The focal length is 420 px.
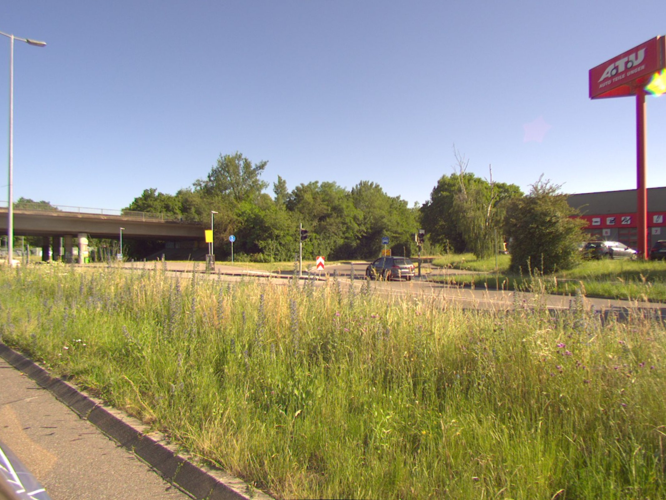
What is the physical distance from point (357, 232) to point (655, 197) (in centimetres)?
4289

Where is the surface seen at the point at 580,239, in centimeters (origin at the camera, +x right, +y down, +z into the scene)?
(1543, -64, 2596)

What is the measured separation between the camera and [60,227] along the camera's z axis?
54993 mm

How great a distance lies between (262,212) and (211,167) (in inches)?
412

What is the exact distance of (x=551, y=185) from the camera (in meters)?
27.9

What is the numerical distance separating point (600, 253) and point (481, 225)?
11.3 m

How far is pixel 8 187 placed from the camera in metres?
16.7

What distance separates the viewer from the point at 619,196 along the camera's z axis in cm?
4663

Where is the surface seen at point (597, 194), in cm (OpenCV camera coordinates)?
(3053, -618, 4798)

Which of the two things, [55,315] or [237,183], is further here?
[237,183]

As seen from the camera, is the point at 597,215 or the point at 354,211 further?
the point at 354,211

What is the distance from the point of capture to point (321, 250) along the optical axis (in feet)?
223

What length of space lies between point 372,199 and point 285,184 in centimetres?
1645

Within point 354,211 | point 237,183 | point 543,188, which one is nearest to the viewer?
point 543,188

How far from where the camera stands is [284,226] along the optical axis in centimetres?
6214

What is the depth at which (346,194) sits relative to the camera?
76.6 m

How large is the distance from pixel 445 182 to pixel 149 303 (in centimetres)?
6429

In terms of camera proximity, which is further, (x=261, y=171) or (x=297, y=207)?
(x=297, y=207)

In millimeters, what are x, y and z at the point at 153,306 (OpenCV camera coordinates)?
(-3039, 919, 7028)

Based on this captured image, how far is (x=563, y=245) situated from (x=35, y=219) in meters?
58.9

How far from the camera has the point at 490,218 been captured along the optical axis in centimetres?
3793

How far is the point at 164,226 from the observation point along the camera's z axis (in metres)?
63.3

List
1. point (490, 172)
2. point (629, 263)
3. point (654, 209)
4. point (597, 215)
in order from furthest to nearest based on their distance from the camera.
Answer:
point (597, 215) > point (654, 209) > point (490, 172) > point (629, 263)
